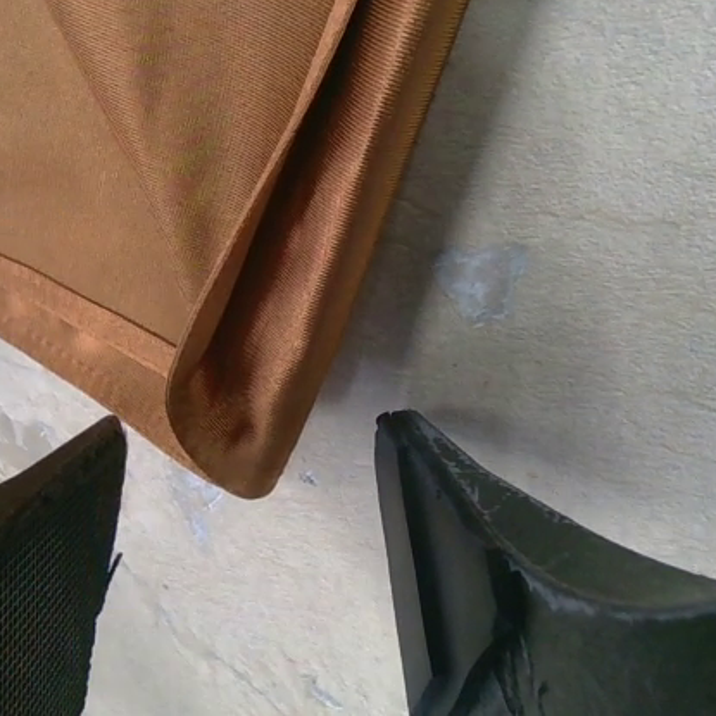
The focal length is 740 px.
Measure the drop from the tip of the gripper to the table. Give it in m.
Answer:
0.020
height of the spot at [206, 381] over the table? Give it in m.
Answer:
0.024
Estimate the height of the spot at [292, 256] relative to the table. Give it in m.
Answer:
0.020
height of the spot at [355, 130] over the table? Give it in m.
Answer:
0.019
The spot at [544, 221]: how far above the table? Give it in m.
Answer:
0.000
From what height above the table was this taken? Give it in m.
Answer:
0.130
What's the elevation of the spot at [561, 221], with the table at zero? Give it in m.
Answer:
0.000
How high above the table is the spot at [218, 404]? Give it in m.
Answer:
0.025
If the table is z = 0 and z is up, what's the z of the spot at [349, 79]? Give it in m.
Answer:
0.018
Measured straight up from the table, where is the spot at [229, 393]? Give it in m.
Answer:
0.024
